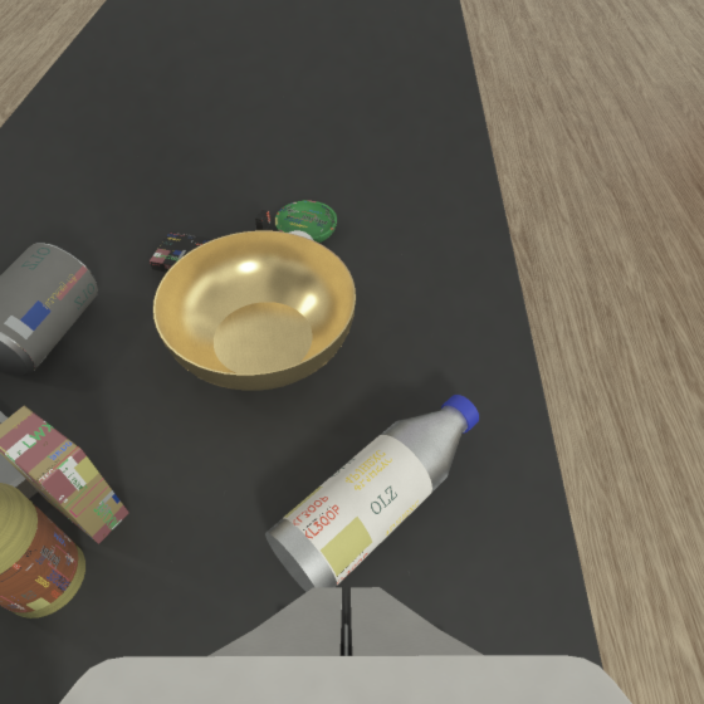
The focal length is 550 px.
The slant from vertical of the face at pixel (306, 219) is 90°.
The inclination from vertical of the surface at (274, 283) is 52°.
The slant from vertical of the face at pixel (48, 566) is 0°.
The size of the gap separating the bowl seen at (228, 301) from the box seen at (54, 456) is 0.11 metres.
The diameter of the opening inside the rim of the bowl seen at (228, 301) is 0.18 metres.
